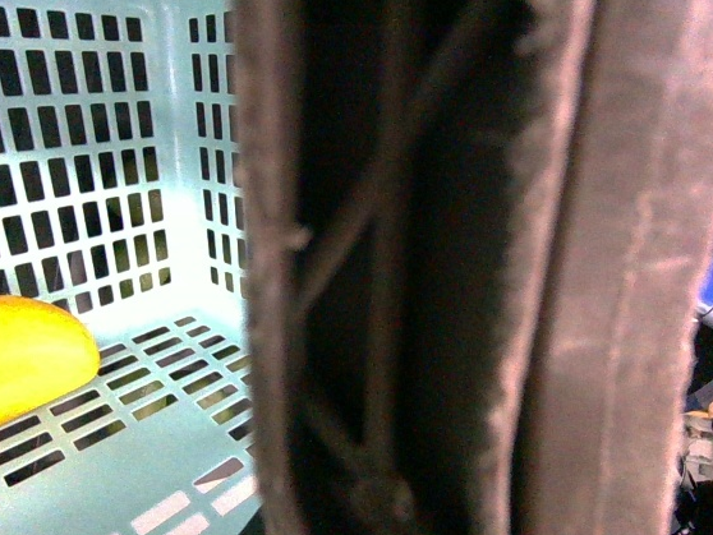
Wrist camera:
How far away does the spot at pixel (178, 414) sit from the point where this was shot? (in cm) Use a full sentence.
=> The spot at pixel (178, 414) lies at roughly 27.4cm from the camera.
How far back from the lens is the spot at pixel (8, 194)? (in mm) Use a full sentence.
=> Relative to the camera, the spot at pixel (8, 194) sits at a depth of 263mm.
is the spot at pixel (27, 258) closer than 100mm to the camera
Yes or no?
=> No
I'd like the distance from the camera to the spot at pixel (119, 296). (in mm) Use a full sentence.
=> Seen from the camera, the spot at pixel (119, 296) lies at a depth of 327mm.
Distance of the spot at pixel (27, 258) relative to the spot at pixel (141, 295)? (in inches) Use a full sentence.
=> The distance from the spot at pixel (141, 295) to the spot at pixel (27, 258) is 2.9in.
